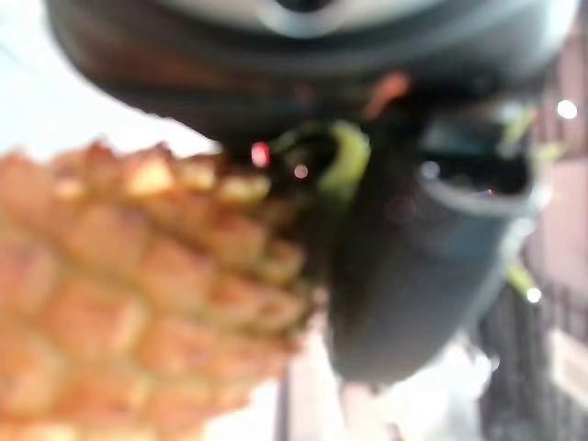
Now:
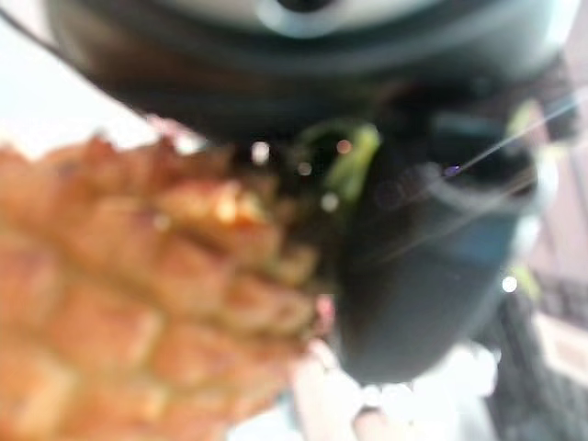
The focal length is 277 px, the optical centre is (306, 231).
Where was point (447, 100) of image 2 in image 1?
on the gripper
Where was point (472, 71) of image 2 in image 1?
on the gripper
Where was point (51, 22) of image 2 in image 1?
on the gripper
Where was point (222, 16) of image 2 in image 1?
on the gripper
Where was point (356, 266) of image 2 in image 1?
on the gripper
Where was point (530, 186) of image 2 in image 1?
on the gripper
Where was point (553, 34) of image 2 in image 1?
on the gripper
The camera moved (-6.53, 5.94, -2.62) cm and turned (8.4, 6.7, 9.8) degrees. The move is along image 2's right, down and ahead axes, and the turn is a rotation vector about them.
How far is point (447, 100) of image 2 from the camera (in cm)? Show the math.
Match in image 1: it moves with the camera, so can't triangulate
Depth: about 5.1 cm
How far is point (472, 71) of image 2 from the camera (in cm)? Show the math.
Match in image 1: it moves with the camera, so can't triangulate
Depth: about 4.6 cm
